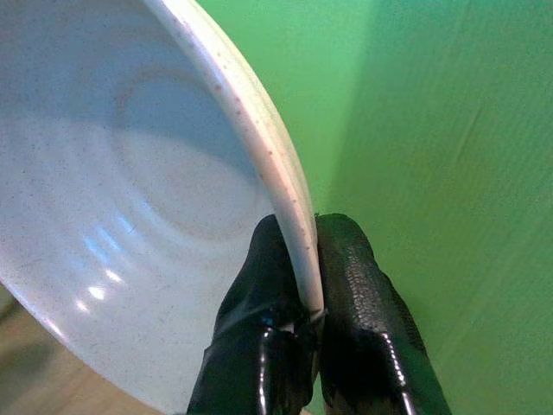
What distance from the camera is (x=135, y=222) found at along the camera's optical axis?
157 mm

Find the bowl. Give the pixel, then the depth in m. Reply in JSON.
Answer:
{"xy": [130, 189], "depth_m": 0.151}

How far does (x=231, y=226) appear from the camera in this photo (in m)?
0.129

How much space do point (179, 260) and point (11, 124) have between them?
8.4 centimetres

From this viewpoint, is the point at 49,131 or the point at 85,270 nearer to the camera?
the point at 49,131

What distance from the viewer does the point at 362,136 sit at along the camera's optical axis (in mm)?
169

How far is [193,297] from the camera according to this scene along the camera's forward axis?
0.153 metres

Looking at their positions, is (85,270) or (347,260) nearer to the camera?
(347,260)

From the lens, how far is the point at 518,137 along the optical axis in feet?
0.485

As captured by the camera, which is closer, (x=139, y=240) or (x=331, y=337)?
(x=331, y=337)

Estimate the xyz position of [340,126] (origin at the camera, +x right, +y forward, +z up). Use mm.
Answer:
(31, 167, 37)

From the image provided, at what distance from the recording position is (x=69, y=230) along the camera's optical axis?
6.50 inches

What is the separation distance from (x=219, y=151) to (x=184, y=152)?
0.056ft

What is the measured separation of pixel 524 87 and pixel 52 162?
0.198 metres

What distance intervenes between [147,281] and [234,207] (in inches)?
2.76

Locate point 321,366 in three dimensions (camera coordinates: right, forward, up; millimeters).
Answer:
(8, 66, -31)

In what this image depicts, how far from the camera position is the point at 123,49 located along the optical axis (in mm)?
110

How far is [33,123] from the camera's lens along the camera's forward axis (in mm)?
137
